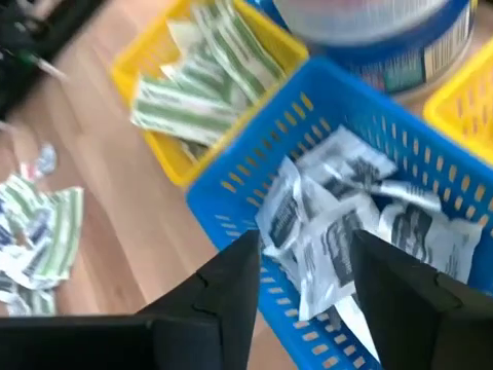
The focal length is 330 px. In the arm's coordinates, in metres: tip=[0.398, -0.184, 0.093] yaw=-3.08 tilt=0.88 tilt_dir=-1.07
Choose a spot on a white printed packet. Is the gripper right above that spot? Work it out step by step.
White printed packet: at (324, 247)
Where the gripper would land: (377, 279)
Gap right in the picture ~ -0.016 m
Gap up in the picture ~ 0.011 m
Picture right, in the arm's axes = (cos(yaw), sin(yaw)) = (cos(-3.08), sin(-3.08)) = (-0.998, -0.062)
Picture up, in the arm's axes = (-sin(yaw), cos(yaw)) = (0.062, -0.998)
Move = gap right * picture right + gap up * picture up = -0.016 * (-0.998, -0.062) + 0.011 * (0.062, -0.998) = (0.017, -0.010) m
New position = tip + move = (0.398, -0.184) + (0.017, -0.010) = (0.415, -0.194) m
Distance to move = sqrt(0.017**2 + (-0.010)**2) = 0.01972 m
Lined up (within 0.02 m)? 0.01972 < 0.02, so yes
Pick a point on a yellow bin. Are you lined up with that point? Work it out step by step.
Yellow bin: at (152, 51)
Where the gripper would land: (377, 279)
Gap right in the picture ~ -0.155 m
Gap up in the picture ~ 0.190 m
Picture right, in the arm's axes = (cos(yaw), sin(yaw)) = (cos(-3.08), sin(-3.08)) = (-0.998, -0.062)
Picture up, in the arm's axes = (-sin(yaw), cos(yaw)) = (0.062, -0.998)
Move = gap right * picture right + gap up * picture up = -0.155 * (-0.998, -0.062) + 0.190 * (0.062, -0.998) = (0.166, -0.180) m
New position = tip + move = (0.398, -0.184) + (0.166, -0.180) = (0.564, -0.364) m
Distance to move = sqrt(0.166**2 + (-0.180)**2) = 0.245 m
Lined up (within 0.02 m)? 0.245 >= 0.02, so no
